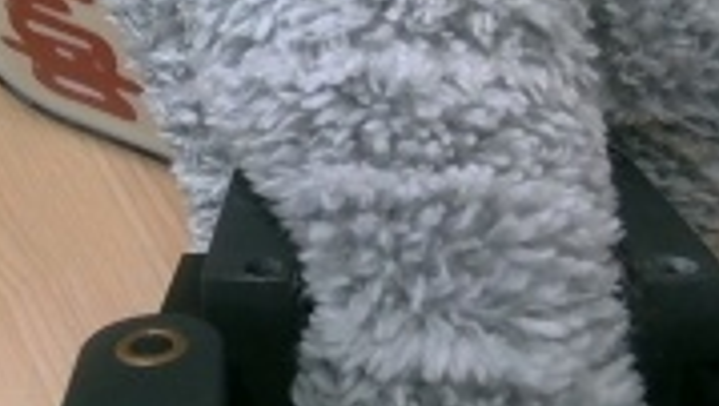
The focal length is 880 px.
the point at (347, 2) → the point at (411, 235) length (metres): 0.02
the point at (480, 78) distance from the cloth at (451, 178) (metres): 0.01
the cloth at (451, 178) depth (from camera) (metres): 0.07
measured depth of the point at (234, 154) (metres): 0.08
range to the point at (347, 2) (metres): 0.08
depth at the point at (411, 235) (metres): 0.07
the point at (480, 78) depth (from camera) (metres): 0.08
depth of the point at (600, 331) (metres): 0.07
